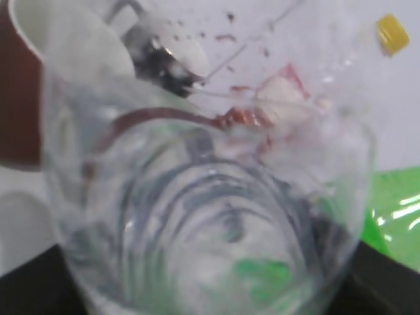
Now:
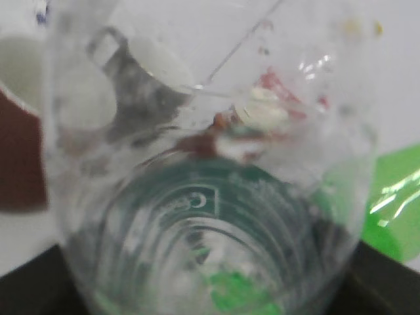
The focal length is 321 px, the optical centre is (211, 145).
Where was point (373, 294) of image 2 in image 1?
on the gripper
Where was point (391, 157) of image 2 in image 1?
[406, 171]
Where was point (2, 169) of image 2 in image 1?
[8, 114]
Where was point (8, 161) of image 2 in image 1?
[15, 106]
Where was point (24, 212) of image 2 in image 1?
[19, 163]
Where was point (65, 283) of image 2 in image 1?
on the gripper
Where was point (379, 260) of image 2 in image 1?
on the gripper
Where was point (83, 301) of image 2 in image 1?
on the gripper
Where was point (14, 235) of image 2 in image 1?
[6, 185]
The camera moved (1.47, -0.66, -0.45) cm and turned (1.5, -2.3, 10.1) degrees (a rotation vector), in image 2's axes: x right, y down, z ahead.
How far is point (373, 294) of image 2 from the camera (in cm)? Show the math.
Same point in image 1: it moves with the camera, so can't triangulate
Depth by eye ~ 5.9 cm
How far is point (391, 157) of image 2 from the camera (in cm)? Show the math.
Same point in image 1: (406, 171)
Lens distortion: small
Corrected for the turn = (406, 171) rotated by (-1.5, 2.3, -10.1) degrees = (427, 143)
Disparity in x = 427 - 391 = 36 px
Pixels from centre = 427 - 211 = 216 px
Depth = (focal length * move right - pixels from centre * move ahead) / disparity = (321 * 1.47 - 216 * (-0.45)) / 36 = (471.87 - (-97.2)) / 36 = 569.07 / 36 = 15.8 cm
